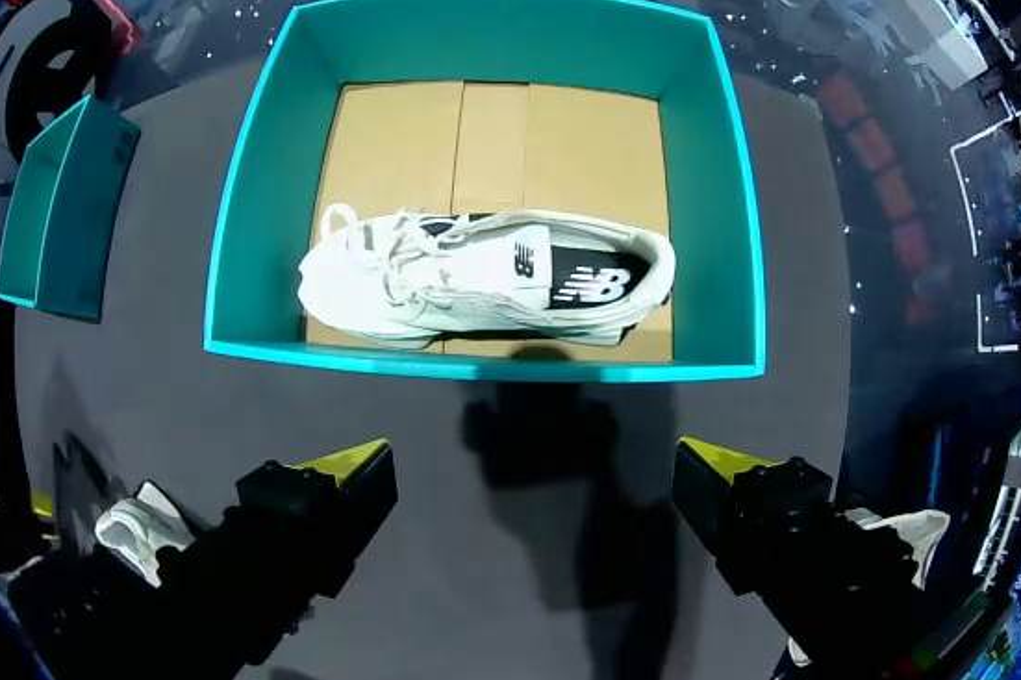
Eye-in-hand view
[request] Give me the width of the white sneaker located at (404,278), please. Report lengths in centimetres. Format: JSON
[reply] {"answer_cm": 7.5}
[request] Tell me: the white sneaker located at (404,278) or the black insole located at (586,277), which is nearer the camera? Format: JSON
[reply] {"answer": "white sneaker"}
